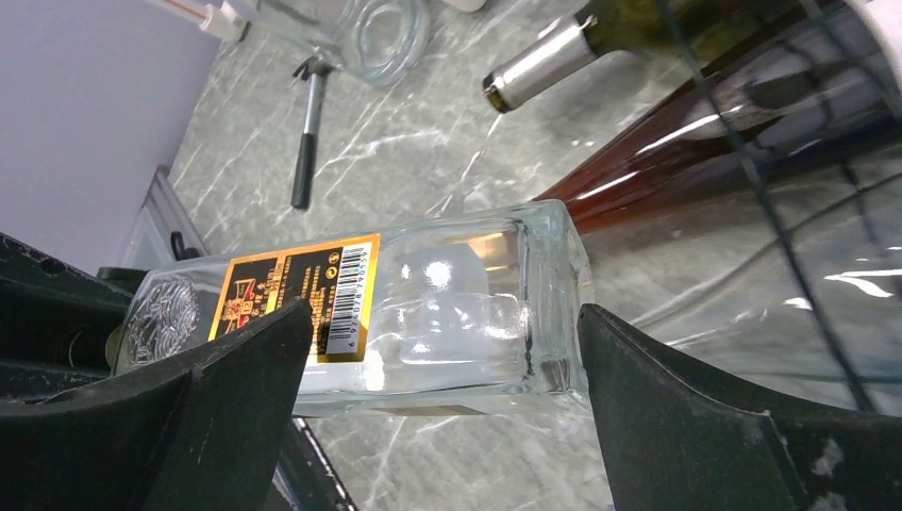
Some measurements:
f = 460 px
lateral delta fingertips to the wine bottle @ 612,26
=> It's 90 millimetres to the right.
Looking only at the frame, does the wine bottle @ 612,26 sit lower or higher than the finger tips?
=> In the frame, the wine bottle @ 612,26 appears higher than the finger tips.
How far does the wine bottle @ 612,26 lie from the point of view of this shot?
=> Roughly 254 millimetres.
